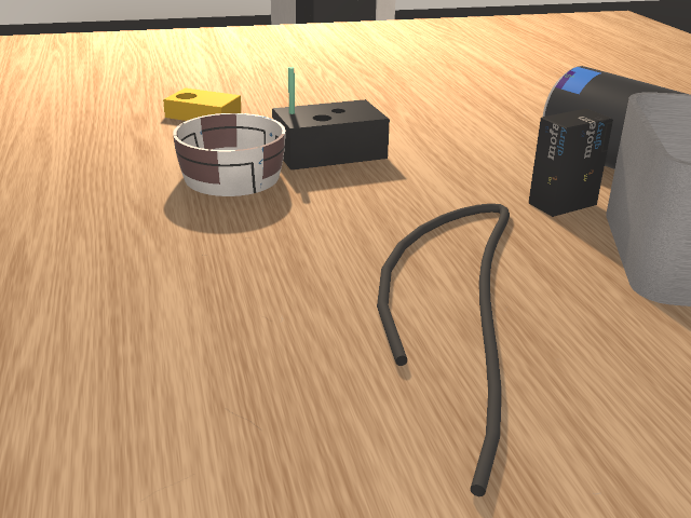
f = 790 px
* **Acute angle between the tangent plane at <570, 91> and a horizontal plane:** 49°
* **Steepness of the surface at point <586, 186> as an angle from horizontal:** 90°
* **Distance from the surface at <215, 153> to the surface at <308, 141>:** 9 cm
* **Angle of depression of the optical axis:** 29°
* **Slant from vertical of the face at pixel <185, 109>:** 0°
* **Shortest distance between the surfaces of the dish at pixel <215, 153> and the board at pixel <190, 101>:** 8 cm
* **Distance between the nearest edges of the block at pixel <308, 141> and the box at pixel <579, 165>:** 14 cm
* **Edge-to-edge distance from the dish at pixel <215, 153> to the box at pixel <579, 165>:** 19 cm
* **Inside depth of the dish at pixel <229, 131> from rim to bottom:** 4 cm
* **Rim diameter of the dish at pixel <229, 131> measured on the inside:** 8 cm
